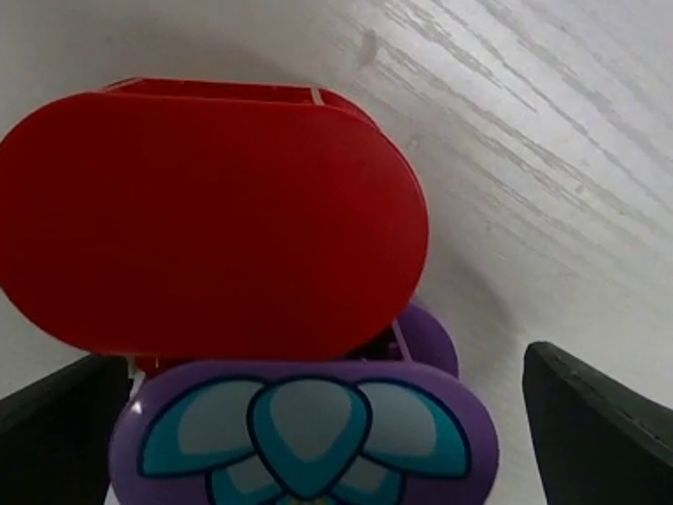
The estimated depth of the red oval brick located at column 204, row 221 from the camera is 0.097 m.
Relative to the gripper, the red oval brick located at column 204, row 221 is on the left.
